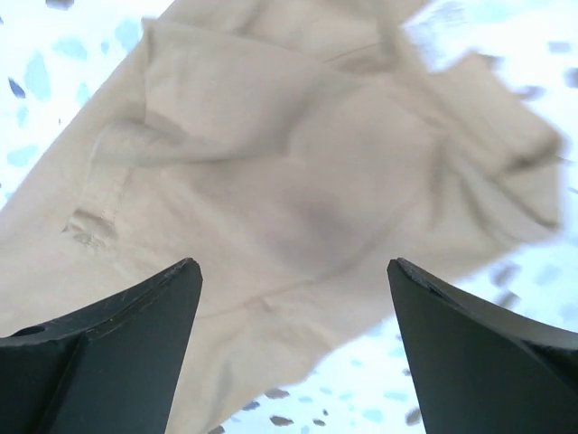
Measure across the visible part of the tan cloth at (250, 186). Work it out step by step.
Real size ≈ 23.6 cm
Endpoints: (155, 22), (342, 343)
Apparent size = √((342 − 155)² + (343 − 22)²) = 371 px
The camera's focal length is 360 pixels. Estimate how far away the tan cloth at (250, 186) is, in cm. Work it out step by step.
Distance from the camera = focal length × real size / apparent size = 360 × 23.6 / 371 = 22.9 cm
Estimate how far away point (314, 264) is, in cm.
23.8
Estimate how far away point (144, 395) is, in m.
0.097
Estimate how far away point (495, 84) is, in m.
0.195
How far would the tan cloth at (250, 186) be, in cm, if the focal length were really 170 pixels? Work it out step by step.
Distance from the camera = focal length × real size / apparent size = 170 × 23.6 / 371 = 10.8 cm
